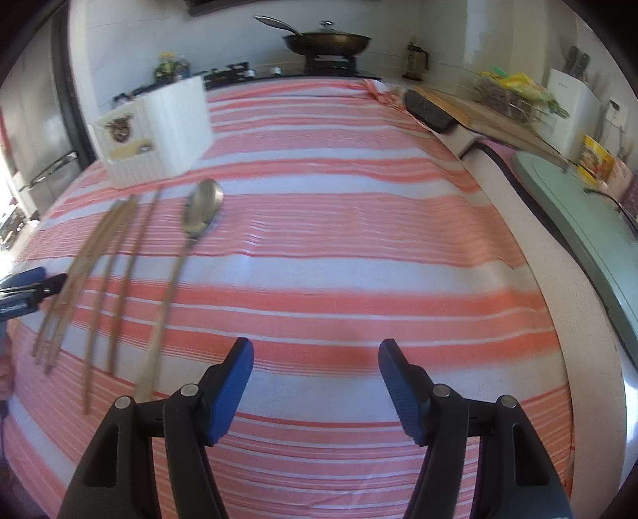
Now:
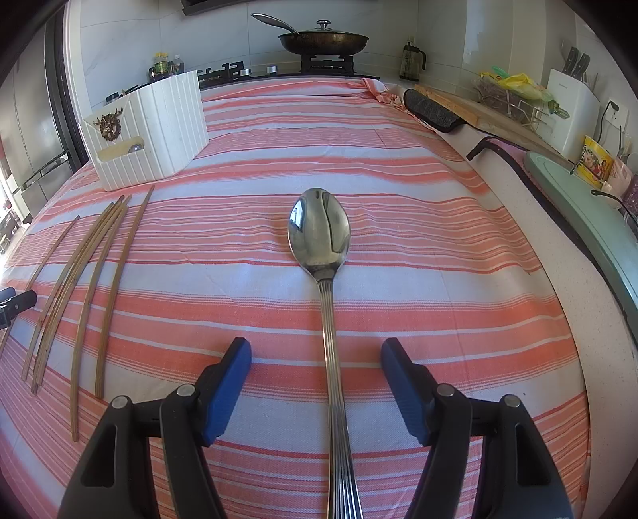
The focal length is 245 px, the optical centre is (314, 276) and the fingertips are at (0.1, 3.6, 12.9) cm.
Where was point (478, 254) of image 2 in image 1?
[462, 249]
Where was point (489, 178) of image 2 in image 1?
[479, 177]
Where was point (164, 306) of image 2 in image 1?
[173, 292]
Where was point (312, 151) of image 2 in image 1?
[311, 152]
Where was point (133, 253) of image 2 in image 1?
[144, 246]
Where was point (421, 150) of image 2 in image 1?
[414, 151]
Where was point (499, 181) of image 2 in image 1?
[488, 180]
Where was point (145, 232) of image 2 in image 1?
[155, 227]
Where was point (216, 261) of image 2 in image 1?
[220, 254]
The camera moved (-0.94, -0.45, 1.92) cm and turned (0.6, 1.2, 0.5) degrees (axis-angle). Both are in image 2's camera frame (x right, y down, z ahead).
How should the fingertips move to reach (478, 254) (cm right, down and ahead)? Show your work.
Match in image 1: (462, 249)
Lens distortion: too large to triangulate
Depth ≈ 16.0 cm
Right of the camera ≈ 12.8 cm
Down from the camera ≈ -1.7 cm
Offset = (right, down, depth) − fingertips = (12.8, -1.7, 16.0) − (0.1, 3.6, 12.9) = (12.7, -5.3, 3.1) cm
Between the fingers? no
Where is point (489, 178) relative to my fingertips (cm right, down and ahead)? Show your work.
Match in image 1: (479, 177)
Lens distortion: too large to triangulate
Depth ≈ 20.6 cm
Right of the camera ≈ 19.4 cm
Down from the camera ≈ -10.9 cm
Offset = (right, down, depth) − fingertips = (19.4, -10.9, 20.6) − (0.1, 3.6, 12.9) = (19.3, -14.5, 7.7) cm
Between the fingers? no
